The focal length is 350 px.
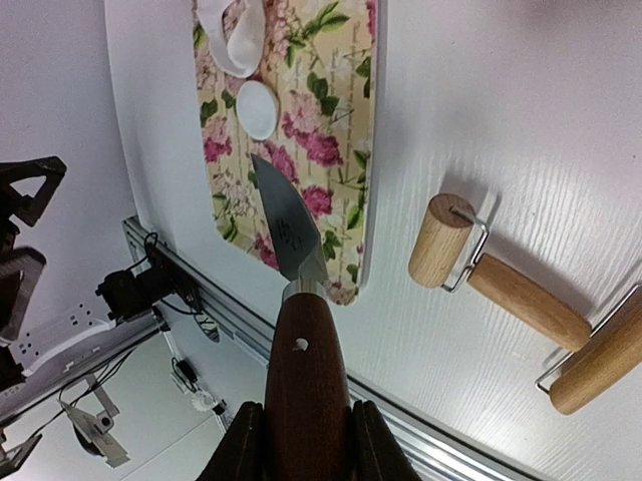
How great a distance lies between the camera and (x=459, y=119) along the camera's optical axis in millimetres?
189

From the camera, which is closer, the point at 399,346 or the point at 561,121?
the point at 561,121

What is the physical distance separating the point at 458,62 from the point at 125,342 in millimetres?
911

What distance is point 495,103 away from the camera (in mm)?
170

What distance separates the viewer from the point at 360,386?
1.237 ft

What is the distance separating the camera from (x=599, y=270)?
6.27 inches

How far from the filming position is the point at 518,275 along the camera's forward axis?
183mm

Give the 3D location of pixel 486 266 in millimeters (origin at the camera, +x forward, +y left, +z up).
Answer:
(189, -103, -15)

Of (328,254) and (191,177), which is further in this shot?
(191,177)

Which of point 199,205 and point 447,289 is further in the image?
point 199,205

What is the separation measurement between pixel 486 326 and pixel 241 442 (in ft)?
0.729

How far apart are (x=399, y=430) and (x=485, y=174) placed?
11.73 inches

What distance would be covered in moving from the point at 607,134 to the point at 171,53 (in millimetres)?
443

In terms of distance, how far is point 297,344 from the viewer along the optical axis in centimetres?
10.4

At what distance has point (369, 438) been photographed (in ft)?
0.238

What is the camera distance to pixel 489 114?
175mm

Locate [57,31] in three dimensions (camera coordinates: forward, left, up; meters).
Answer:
(0.424, 0.462, 0.378)
